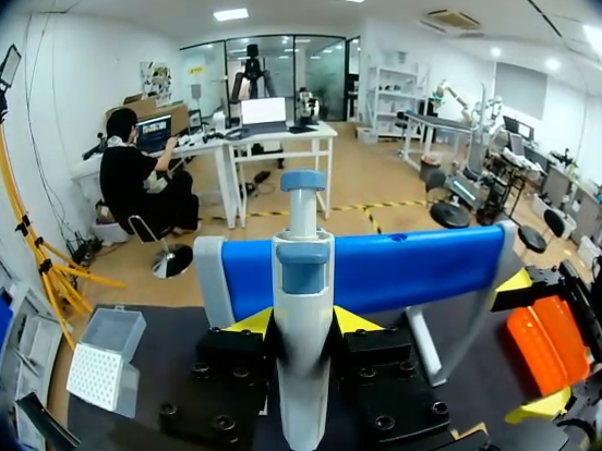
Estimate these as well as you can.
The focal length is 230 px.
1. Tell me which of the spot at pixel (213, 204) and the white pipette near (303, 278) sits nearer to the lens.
Of the two, the spot at pixel (213, 204) and the white pipette near (303, 278), the one nearest the camera is the white pipette near (303, 278).
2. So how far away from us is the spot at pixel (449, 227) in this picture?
The z-distance from the camera to the spot at pixel (449, 227) is 1.29 metres.
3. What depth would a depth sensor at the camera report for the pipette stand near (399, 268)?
From the lens, the pipette stand near (399, 268) is about 0.17 metres away.
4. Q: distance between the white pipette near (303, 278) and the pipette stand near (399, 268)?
In the real scene, the white pipette near (303, 278) and the pipette stand near (399, 268) are separated by 0.12 metres, point to point.
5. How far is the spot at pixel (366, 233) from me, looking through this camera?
The z-distance from the camera to the spot at pixel (366, 233) is 1.82 metres.
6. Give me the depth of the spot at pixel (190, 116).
The estimated depth of the spot at pixel (190, 116) from the camera is 3.48 metres.
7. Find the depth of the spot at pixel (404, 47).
From the lens, the spot at pixel (404, 47) is about 3.16 metres away.
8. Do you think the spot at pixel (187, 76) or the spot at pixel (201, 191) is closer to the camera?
Of the two, the spot at pixel (187, 76) and the spot at pixel (201, 191), the one nearest the camera is the spot at pixel (201, 191).
